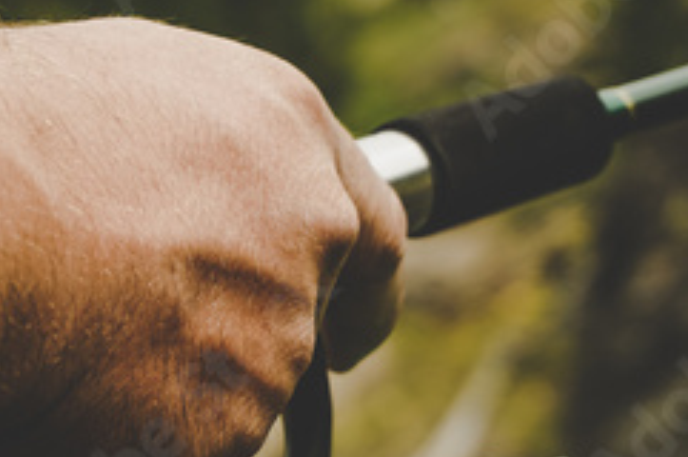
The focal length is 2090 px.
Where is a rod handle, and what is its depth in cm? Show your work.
Position in the image: (498, 149)
Edge pixels: (389, 181), (612, 118)
Apparent size = √((612 − 389)² + (181 − 118)²) = 232 px
Actual size ≈ 5.0 cm
Distance = focal length × actual size ÷ apparent size = 2090 × 5.0 ÷ 232 = 45.0 cm
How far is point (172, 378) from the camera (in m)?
0.354
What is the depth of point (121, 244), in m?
0.337
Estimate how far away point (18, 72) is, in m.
0.338
